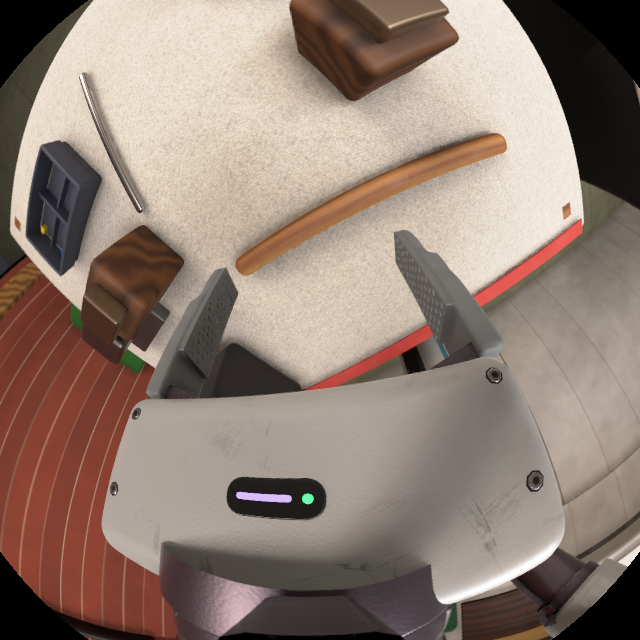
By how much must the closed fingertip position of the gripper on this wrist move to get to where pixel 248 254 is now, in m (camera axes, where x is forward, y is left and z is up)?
(0.154, 0.088, 0.051)

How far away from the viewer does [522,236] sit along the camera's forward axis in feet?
0.95

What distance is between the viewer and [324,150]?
23.3 centimetres

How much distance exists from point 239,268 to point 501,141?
0.40 meters

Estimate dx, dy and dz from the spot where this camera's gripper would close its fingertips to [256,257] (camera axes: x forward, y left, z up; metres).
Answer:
(0.153, 0.076, 0.046)

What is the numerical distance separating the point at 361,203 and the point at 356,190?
17mm

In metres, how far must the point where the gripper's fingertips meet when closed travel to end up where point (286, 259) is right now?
0.20

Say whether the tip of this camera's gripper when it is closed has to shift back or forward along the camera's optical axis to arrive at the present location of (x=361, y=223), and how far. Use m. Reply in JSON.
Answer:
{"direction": "forward", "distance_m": 0.155}

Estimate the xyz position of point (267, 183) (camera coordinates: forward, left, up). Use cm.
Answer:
(25.8, 6.5, 17.0)

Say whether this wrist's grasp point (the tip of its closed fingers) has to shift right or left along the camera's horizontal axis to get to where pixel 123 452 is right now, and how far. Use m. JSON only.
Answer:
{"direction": "left", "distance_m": 0.048}

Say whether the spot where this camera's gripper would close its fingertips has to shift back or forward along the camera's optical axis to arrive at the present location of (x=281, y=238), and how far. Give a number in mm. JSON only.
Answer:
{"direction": "forward", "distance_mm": 138}

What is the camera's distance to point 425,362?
0.67 m

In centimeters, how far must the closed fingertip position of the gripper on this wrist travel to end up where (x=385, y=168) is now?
20.5

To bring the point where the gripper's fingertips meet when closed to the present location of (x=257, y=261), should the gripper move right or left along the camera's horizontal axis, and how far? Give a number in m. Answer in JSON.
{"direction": "left", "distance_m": 0.076}

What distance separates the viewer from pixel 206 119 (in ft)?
0.63

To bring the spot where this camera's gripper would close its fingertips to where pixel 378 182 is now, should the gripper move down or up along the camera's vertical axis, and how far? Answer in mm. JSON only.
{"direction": "up", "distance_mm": 123}

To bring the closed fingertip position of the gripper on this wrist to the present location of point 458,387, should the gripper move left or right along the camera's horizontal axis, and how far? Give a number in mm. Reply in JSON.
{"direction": "right", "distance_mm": 34}

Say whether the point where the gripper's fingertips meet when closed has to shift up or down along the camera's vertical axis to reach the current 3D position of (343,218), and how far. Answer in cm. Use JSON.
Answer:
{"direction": "up", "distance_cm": 8.7}

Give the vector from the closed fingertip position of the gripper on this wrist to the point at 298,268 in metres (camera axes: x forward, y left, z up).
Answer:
(0.199, 0.025, 0.040)

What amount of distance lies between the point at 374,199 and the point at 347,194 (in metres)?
0.03
